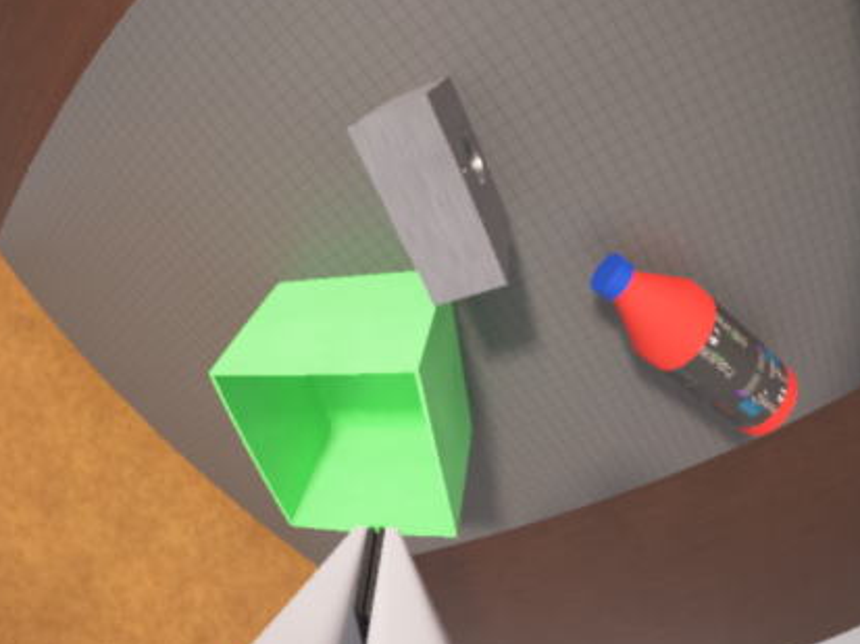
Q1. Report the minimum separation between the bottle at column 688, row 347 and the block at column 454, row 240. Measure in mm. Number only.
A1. 64

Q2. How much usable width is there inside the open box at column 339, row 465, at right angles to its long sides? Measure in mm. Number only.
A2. 138

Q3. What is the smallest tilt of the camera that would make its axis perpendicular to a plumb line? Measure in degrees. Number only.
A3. 56

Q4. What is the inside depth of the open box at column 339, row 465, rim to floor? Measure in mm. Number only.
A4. 119

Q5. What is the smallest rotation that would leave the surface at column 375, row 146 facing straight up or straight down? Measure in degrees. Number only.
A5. 0

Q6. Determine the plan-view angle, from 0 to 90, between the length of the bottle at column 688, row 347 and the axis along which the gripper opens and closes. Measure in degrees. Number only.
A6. 33

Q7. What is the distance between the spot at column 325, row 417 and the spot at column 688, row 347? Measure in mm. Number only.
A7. 332

